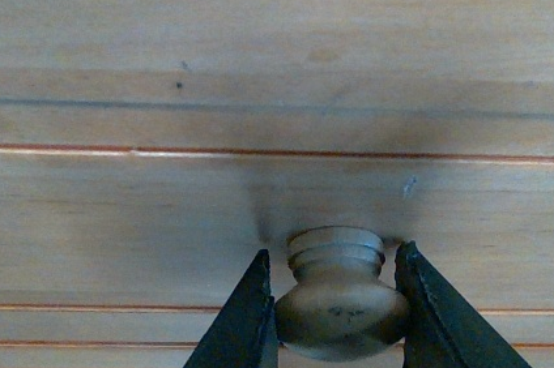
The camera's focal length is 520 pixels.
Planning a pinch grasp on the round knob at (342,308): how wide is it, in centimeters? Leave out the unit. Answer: 1.9
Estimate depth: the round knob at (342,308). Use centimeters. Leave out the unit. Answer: 8.2
